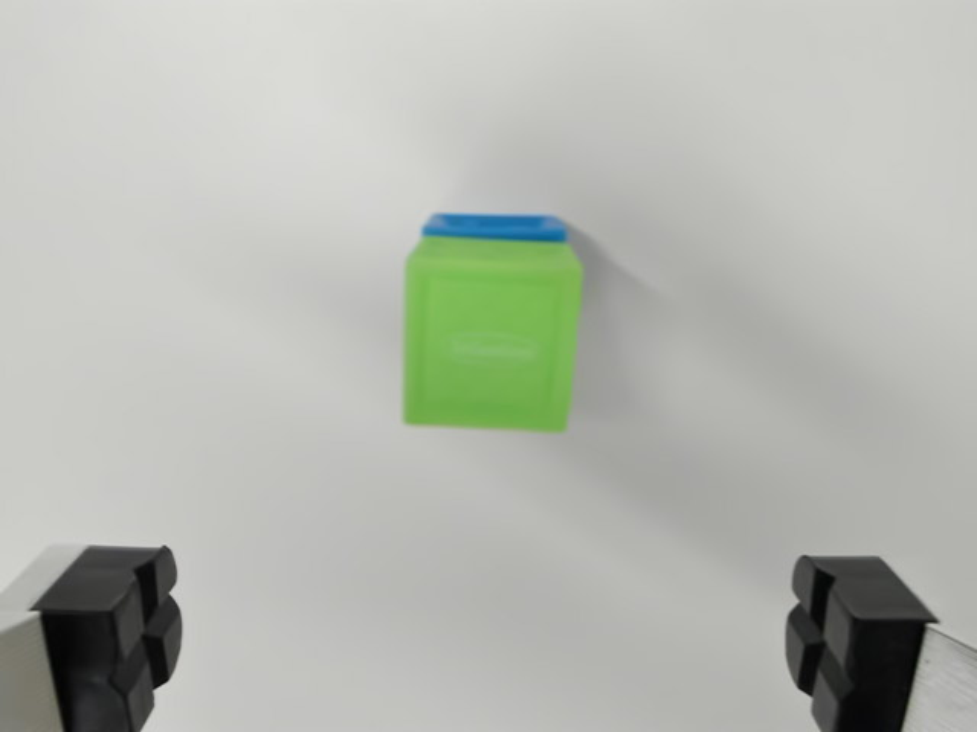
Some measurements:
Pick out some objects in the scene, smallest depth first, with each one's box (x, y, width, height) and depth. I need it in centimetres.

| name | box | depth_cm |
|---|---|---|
| green block | [405, 236, 178, 196] | 23.7 |
| blue block | [423, 214, 143, 28] | 29.4 |

